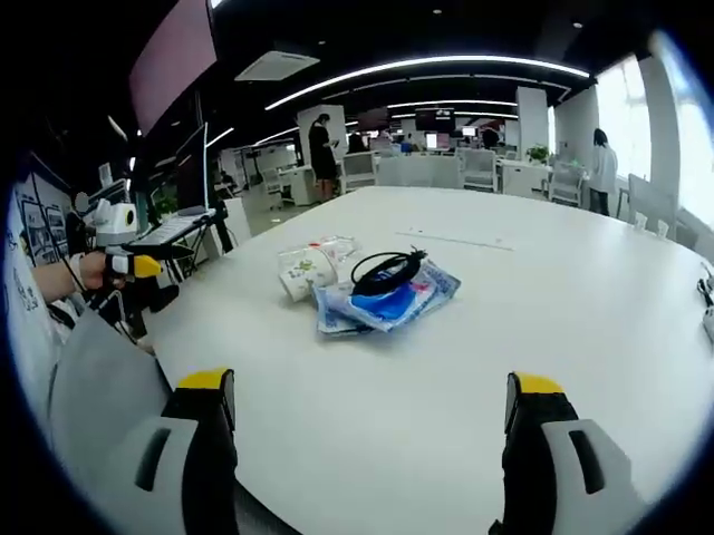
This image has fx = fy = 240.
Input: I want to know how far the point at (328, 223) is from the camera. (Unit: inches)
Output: I'd estimate 28.8 in.
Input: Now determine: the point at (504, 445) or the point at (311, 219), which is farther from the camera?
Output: The point at (311, 219) is farther.
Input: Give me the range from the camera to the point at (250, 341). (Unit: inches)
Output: Its depth is about 12.0 in.
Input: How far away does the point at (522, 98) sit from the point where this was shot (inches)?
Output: 129.4 in.
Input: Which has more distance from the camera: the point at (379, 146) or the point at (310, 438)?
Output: That would be the point at (379, 146).
